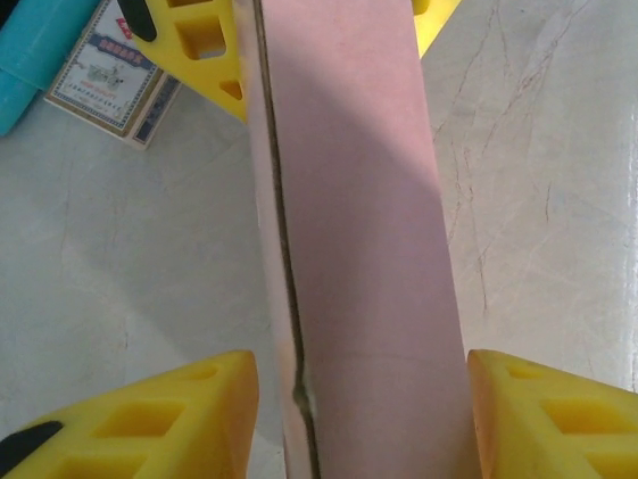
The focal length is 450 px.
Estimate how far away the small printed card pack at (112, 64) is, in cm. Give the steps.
True size ~ 6.2 cm
Opposite edges: (76, 43), (171, 99)
Apparent size = sqrt((171 - 76)**2 + (99 - 43)**2) = 110 px
Distance = focal length * true size / apparent size = 450 * 6.2 / 110 = 25.4 cm
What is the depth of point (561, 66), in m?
0.216
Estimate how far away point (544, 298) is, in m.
0.198
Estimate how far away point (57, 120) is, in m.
0.258
